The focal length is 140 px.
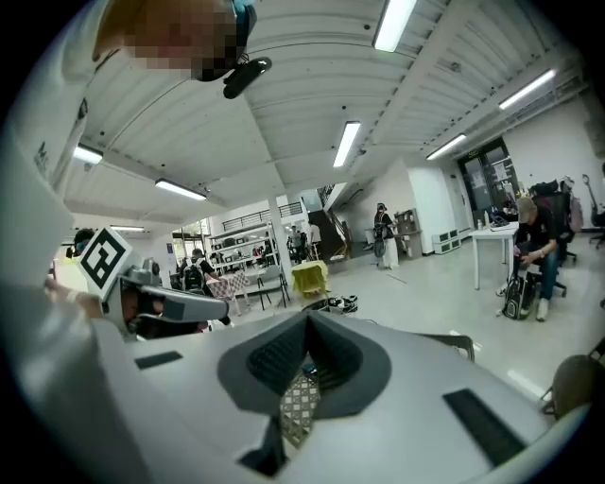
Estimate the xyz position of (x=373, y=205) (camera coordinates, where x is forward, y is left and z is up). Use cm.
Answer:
(509.7, -255.0, 135.4)

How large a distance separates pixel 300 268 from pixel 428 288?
83.23 inches

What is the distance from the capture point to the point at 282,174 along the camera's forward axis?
3381 mm

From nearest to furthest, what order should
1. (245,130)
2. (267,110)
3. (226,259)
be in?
(267,110) < (245,130) < (226,259)

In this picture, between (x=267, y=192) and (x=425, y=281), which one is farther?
(x=267, y=192)

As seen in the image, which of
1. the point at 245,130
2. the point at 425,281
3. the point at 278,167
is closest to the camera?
the point at 245,130

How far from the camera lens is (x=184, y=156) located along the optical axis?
1.693 m

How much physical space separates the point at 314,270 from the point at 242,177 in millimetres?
2619

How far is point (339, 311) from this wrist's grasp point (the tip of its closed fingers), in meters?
2.047

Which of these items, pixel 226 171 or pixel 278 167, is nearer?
pixel 226 171

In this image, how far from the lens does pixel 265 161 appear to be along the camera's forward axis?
2.424 meters

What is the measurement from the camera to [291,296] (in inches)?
118.45

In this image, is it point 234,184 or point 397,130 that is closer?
point 397,130

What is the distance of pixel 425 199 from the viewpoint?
3110 millimetres

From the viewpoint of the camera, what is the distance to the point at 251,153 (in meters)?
2.271

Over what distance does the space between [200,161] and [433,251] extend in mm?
5648

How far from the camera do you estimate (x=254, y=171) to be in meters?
2.888

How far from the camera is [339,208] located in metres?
6.253

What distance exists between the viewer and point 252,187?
3.631 metres

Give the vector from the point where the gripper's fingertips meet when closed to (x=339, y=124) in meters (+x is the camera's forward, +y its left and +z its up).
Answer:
(1.868, -0.554, 2.014)

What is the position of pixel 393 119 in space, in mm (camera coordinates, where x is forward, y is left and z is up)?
(1627, -1357, 1908)

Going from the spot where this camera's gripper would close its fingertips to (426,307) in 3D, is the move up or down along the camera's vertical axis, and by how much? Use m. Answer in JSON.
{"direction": "down", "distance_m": 0.784}

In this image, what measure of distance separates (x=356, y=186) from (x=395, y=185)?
1.755 m

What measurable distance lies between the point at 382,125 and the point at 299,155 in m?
1.614

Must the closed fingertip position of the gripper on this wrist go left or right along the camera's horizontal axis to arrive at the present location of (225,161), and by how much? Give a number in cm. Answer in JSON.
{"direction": "left", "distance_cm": 150.7}

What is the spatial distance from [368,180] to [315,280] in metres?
4.365

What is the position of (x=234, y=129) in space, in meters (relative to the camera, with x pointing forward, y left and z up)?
(1.614, 1.038, 1.595)
